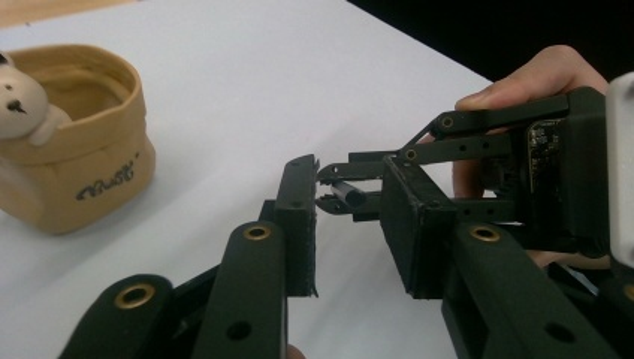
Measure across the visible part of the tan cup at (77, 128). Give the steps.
True size ≈ 10.4 cm
Opposite edges: (77, 45), (77, 228)
Size in the image = 228 − 45 = 183 px
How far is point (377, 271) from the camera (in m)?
0.23
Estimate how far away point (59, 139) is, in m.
0.14
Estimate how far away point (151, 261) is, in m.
0.19
